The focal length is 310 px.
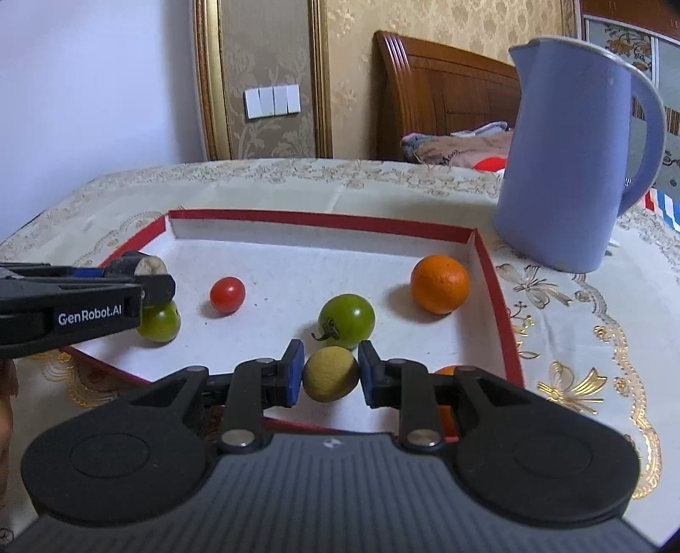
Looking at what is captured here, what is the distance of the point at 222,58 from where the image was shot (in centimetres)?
71.9

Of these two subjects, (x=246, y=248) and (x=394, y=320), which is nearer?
(x=394, y=320)

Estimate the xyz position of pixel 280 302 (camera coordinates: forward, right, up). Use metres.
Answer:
(0.240, -0.038, -0.025)

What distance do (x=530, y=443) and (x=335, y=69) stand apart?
1.156m

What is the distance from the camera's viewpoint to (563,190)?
237mm

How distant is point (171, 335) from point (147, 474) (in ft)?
0.585

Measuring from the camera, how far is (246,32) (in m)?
0.710

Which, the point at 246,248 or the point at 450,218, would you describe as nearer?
the point at 246,248

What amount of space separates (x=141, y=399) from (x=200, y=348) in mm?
143

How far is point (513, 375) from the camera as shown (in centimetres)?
14.3

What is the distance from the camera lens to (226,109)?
0.806 m

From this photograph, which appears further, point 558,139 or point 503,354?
point 558,139

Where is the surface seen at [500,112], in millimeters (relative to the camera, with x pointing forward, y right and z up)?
(1315, 876, 805)

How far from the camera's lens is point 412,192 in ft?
1.381

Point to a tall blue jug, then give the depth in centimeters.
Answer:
[570,158], 22.1 centimeters

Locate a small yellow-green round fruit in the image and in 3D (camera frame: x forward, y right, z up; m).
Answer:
(330, 373), at (0.122, 0.000, -0.042)

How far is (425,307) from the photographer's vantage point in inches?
8.47

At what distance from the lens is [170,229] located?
1.051 feet

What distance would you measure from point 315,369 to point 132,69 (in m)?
1.008
